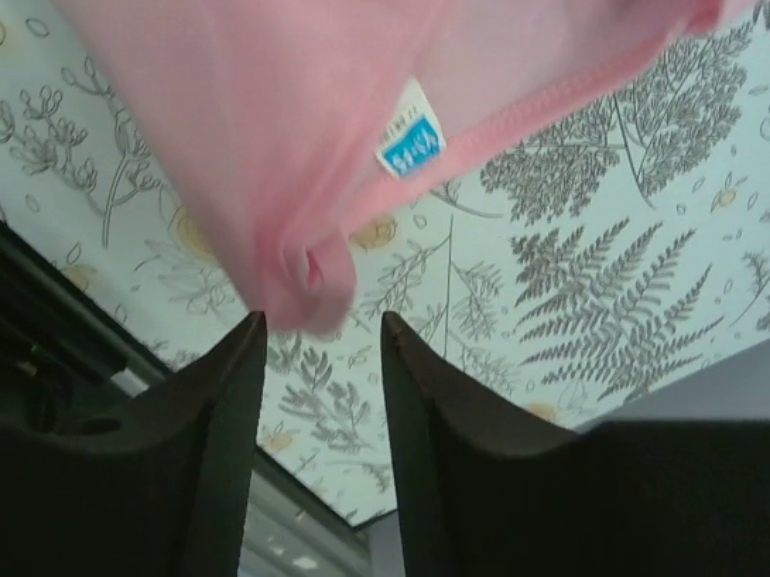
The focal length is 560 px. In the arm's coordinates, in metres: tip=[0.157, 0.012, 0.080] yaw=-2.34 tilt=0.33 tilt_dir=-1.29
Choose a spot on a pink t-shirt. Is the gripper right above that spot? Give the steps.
Pink t-shirt: at (260, 28)
Going straight down, the gripper lands at: (291, 190)
Offset right in the image ≈ -0.008 m
Offset up in the image ≈ 0.059 m
Image right, in the arm's axes = (cos(yaw), sin(yaw)) = (cos(-2.34), sin(-2.34)) = (-0.696, -0.718)
Image up, in the arm's axes = (-sin(yaw), cos(yaw)) = (0.718, -0.696)
Move = offset right × image right + offset up × image up = -0.008 × (-0.696, -0.718) + 0.059 × (0.718, -0.696) = (0.048, -0.035) m
Goal = tip + move = (0.157, 0.012) + (0.048, -0.035) = (0.205, -0.023) m
Length of the move = √(0.048² + (-0.035)²) = 0.059 m
Lined up (within 0.02 m)? 0.059 ≥ 0.02, so no
